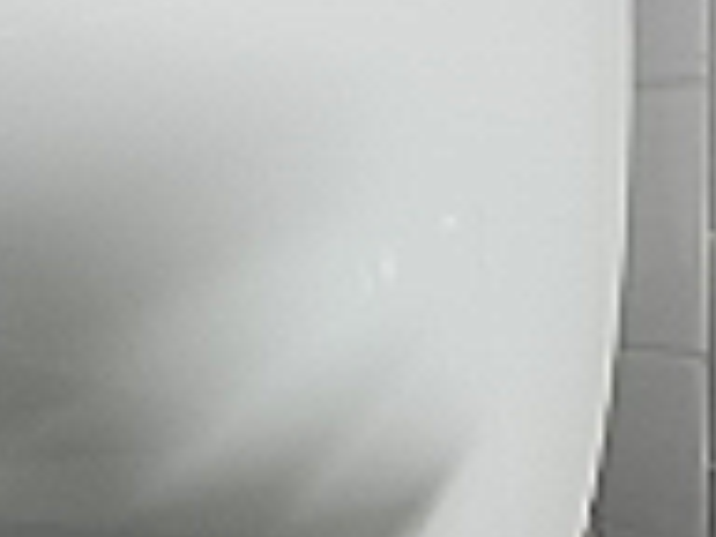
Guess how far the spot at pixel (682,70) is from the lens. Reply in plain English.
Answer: It's 32.9 centimeters away.
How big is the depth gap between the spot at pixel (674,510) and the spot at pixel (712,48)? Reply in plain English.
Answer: Roughly 11.8 centimeters farther from the camera.
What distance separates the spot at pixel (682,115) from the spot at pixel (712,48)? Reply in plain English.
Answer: Approximately 3.3 centimeters.
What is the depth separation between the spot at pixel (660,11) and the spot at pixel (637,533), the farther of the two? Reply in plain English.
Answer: by 13.6 centimeters
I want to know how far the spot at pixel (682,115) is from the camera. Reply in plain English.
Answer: Roughly 33.6 centimeters from the viewpoint.
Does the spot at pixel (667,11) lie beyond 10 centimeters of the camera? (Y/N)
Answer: Y
